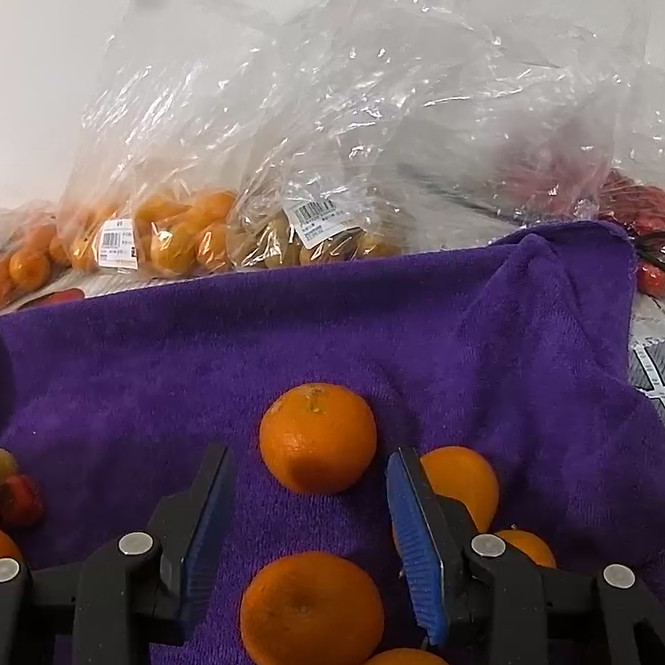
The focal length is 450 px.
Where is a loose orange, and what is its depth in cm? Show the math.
Location: (319, 438)
Edges: (258, 438), (377, 438)
Size in the image = 377 − 258 = 119 px
Real size ≈ 4.2 cm
Distance from the camera = focal length × real size ÷ size in the image = 450 × 4.2 ÷ 119 = 15.9 cm
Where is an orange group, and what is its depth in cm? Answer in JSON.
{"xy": [361, 623], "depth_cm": 10.2}
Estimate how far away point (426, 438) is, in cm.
16.4
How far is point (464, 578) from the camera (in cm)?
7.0
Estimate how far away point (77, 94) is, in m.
0.324
